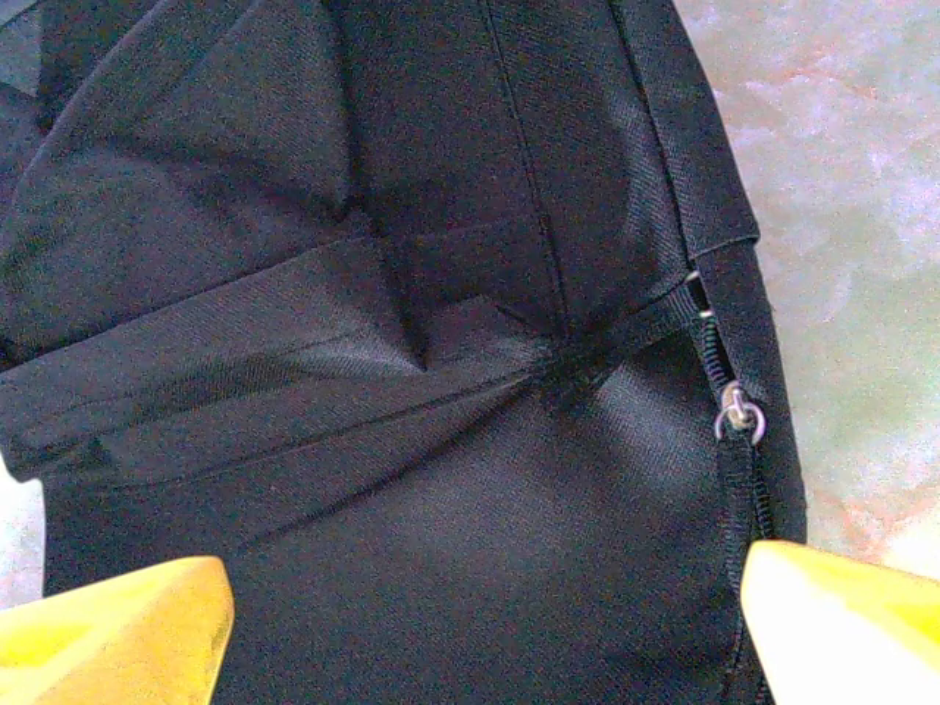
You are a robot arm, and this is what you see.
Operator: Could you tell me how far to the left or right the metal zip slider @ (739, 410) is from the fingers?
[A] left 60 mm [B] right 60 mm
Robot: B
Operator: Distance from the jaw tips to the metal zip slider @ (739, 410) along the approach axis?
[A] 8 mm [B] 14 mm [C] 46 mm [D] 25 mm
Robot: C
